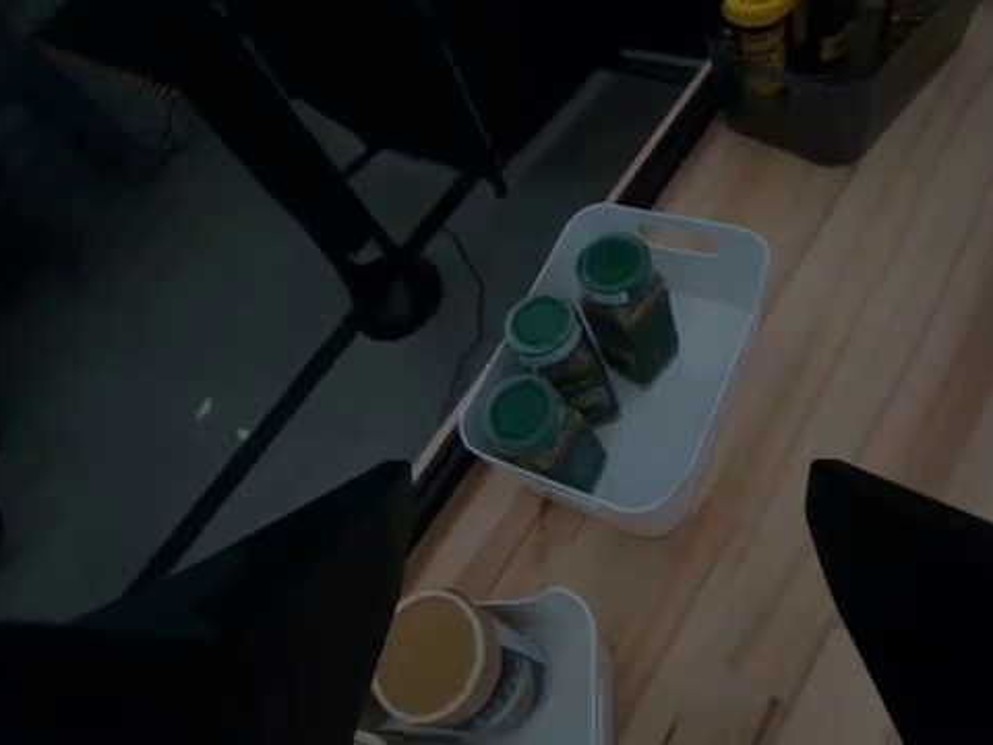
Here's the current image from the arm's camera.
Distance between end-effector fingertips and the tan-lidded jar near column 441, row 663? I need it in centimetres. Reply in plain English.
From the end effector fingertips to the tan-lidded jar near column 441, row 663 it is 22.9 centimetres.

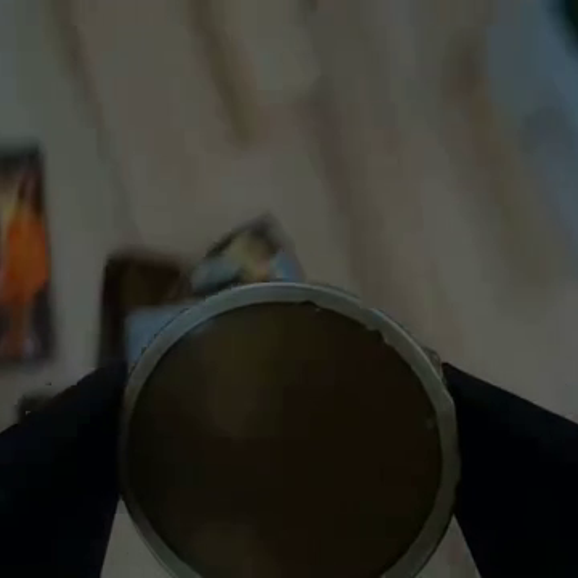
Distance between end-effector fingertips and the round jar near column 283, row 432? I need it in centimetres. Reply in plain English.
From the end effector fingertips to the round jar near column 283, row 432 it is 2.0 centimetres.

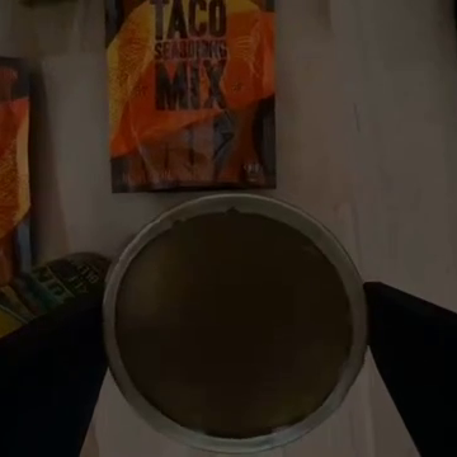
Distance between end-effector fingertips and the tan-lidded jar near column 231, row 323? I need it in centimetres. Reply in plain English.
From the end effector fingertips to the tan-lidded jar near column 231, row 323 it is 1.3 centimetres.

